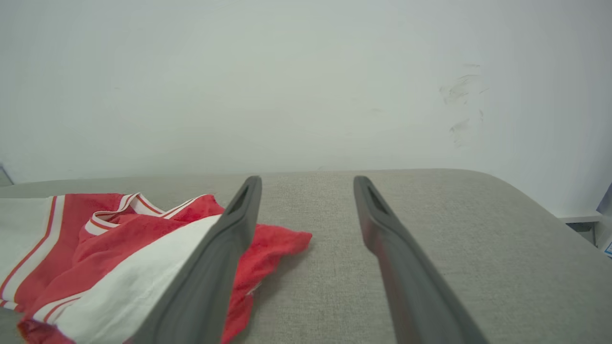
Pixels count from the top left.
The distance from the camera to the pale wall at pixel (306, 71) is 53.9 centimetres.
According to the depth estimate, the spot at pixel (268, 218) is 31.1 centimetres from the camera.
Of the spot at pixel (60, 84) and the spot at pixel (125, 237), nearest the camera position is the spot at pixel (125, 237).
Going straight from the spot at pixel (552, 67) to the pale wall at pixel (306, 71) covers 56.8 centimetres.
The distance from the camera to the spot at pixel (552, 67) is 50.3 centimetres.
